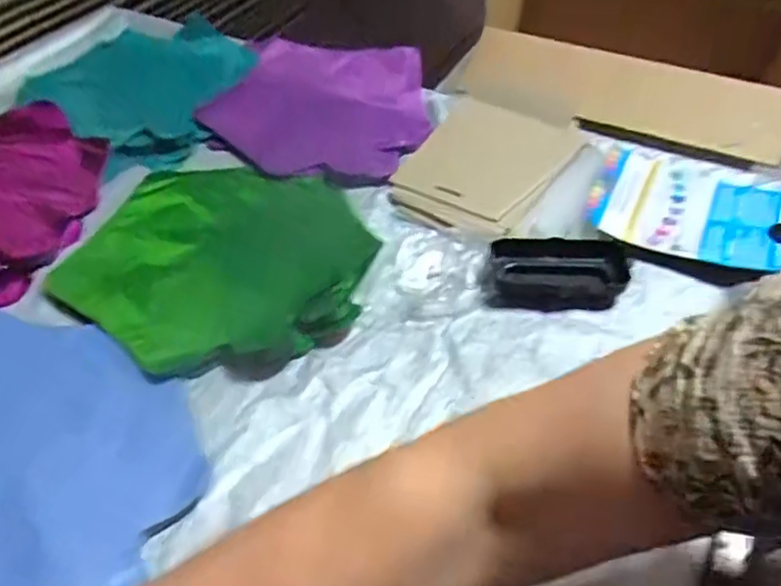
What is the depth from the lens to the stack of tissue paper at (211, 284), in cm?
54.7
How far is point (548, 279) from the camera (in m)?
0.511
